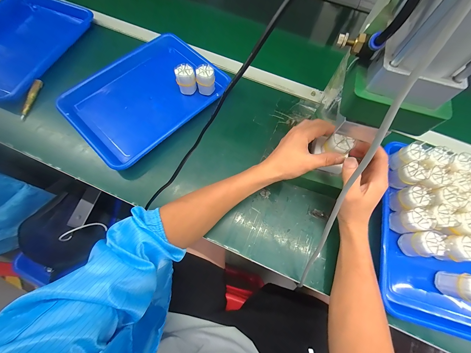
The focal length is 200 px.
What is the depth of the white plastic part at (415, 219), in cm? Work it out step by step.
Opposite edges: (389, 227), (436, 221)
Physical size: about 8.5 cm
Size in the image = sqrt((436 - 389)^2 + (227 - 221)^2) = 47 px
Depth = focal length * physical size / size in the image = 200 * 8.5 / 47 = 36.2 cm
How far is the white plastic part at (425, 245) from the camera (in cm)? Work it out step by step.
Opposite edges: (397, 243), (445, 243)
Physical size: about 8.3 cm
Size in the image = 445 - 397 = 48 px
Depth = focal length * physical size / size in the image = 200 * 8.3 / 48 = 34.6 cm
